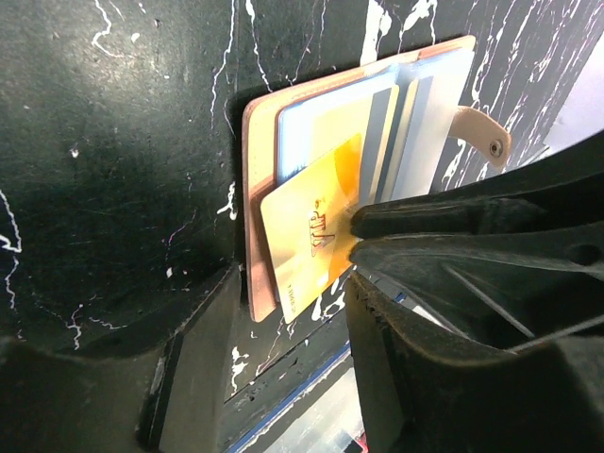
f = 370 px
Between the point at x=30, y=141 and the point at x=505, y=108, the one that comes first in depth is the point at x=30, y=141.
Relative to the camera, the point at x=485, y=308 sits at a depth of 159 mm.
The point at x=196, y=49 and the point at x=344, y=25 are 59 mm apart.
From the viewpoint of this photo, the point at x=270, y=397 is 260 mm away.
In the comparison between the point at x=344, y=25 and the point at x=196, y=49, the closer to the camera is the point at x=196, y=49.
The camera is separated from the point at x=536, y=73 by 339 mm.
